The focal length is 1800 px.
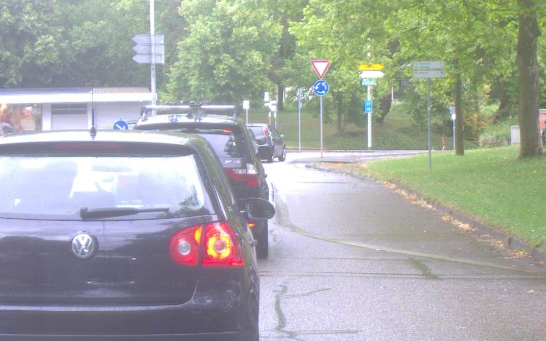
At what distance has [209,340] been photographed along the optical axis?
333 inches

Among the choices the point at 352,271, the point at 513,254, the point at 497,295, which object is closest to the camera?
the point at 497,295

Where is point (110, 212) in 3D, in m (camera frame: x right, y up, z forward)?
(-0.80, -0.21, 8.90)

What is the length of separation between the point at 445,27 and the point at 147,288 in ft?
164

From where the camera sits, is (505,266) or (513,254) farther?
(513,254)

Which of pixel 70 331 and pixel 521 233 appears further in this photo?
pixel 521 233

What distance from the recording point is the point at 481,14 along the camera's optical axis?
169 ft

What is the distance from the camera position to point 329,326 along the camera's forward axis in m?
13.5

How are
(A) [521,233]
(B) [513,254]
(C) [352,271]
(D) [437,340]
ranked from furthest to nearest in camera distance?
(A) [521,233], (B) [513,254], (C) [352,271], (D) [437,340]

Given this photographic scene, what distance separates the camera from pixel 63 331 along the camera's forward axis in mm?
8396

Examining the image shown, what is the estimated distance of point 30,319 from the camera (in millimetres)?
8426

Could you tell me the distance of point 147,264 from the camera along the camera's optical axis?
8483 mm

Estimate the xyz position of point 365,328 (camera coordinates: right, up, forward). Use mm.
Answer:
(690, -1170, 13453)

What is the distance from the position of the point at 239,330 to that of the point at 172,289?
0.37 meters

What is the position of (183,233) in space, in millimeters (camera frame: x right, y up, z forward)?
(-419, -293, 8444)

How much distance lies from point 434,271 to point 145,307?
10725 mm

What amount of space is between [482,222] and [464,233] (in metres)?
2.14

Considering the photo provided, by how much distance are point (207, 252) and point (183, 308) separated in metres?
0.29

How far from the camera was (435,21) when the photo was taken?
54146 mm

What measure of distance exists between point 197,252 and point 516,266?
37.3ft

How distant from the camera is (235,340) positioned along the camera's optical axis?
854 cm

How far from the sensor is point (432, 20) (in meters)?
53.9
